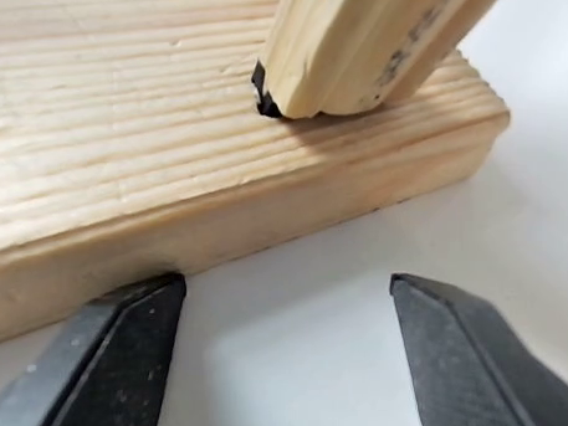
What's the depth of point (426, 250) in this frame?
About 0.118 metres.

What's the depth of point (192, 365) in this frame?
About 0.089 metres.

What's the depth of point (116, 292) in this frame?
About 0.085 metres.

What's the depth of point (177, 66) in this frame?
About 0.109 metres.

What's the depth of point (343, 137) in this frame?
About 0.105 metres.

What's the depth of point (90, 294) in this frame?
About 0.089 metres.

